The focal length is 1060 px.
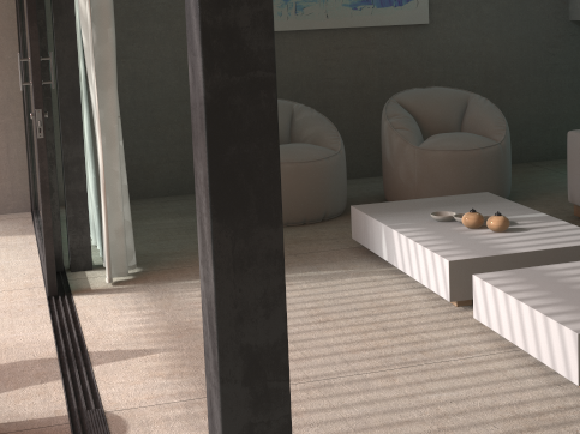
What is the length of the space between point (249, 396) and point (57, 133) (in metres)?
6.42

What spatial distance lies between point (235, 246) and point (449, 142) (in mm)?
5616

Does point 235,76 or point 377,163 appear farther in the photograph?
point 377,163

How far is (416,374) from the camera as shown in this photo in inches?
168

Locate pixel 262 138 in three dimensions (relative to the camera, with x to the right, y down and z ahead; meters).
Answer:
(-0.04, -0.13, 1.73)

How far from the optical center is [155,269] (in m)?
6.10

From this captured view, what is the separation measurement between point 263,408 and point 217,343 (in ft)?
0.47

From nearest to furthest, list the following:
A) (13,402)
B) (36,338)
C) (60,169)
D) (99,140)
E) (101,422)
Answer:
(101,422) < (13,402) < (36,338) < (99,140) < (60,169)

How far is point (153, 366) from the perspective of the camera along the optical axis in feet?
14.9

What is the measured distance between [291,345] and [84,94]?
2292 mm

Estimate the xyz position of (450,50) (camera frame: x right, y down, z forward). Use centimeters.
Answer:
(133, -137, 864)

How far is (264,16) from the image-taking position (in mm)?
1689

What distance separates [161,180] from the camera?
26.9 feet

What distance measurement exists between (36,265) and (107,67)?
1411mm

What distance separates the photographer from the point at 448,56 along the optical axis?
8646 mm

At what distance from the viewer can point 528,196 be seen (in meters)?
7.64

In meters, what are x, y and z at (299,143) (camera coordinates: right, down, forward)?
(0.07, -0.51, 7.25)

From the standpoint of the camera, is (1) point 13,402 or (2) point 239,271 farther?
(1) point 13,402

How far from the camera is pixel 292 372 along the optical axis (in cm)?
438

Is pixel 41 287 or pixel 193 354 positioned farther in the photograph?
pixel 41 287

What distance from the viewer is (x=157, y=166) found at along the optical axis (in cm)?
819

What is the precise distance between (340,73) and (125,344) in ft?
13.6

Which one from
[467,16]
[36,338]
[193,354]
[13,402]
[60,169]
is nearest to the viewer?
[13,402]
